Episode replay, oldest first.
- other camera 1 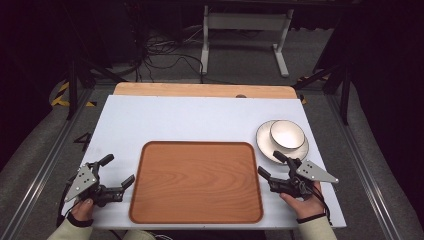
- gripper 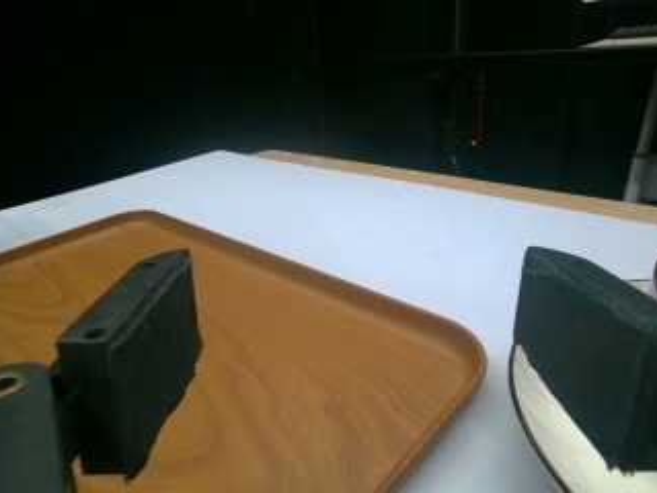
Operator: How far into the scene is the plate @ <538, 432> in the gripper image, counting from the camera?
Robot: 0.153 metres
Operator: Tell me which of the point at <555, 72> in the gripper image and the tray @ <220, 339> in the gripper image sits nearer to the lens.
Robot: the tray @ <220, 339> in the gripper image
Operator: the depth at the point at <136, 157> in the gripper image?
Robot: 1.109 metres
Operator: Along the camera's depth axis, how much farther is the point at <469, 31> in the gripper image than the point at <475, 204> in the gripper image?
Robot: 1.459 metres
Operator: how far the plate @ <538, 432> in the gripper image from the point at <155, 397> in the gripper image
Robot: 0.134 metres
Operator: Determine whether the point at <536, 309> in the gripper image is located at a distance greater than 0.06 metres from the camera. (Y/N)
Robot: Y
